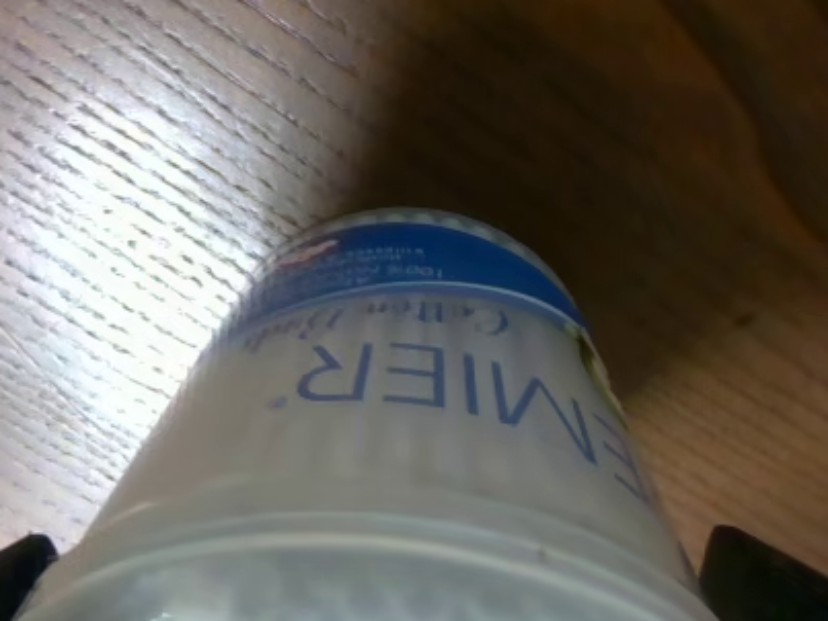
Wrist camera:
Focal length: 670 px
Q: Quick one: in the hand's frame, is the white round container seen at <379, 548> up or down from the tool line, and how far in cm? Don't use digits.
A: three centimetres up
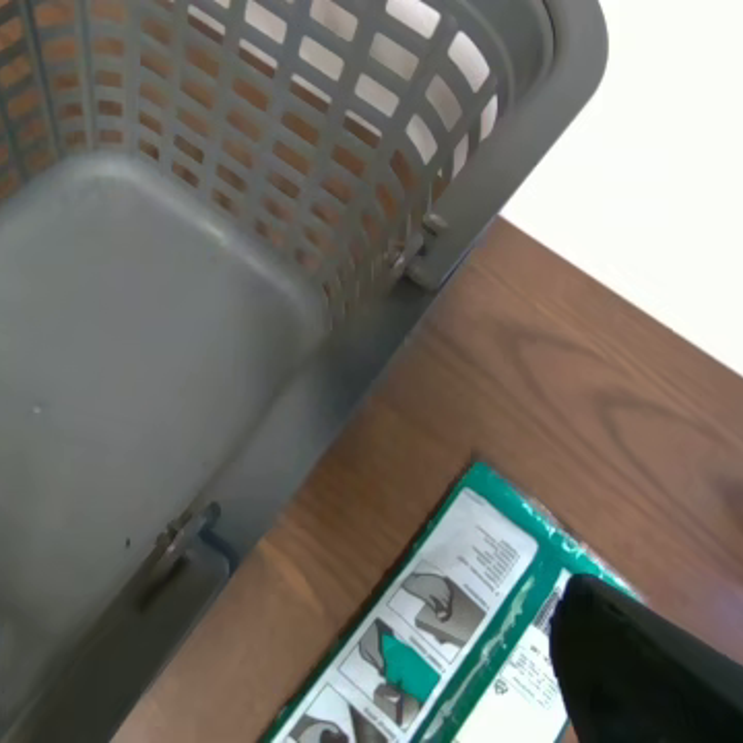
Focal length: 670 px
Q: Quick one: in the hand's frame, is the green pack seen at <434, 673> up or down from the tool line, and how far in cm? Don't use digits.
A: twenty-six centimetres down
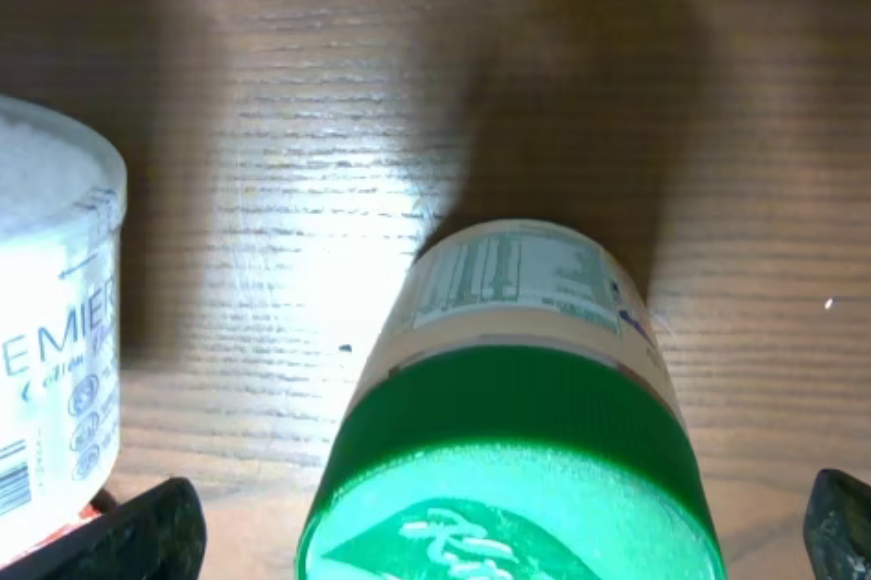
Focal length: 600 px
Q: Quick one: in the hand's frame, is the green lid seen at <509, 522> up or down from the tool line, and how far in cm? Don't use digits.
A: one centimetre up
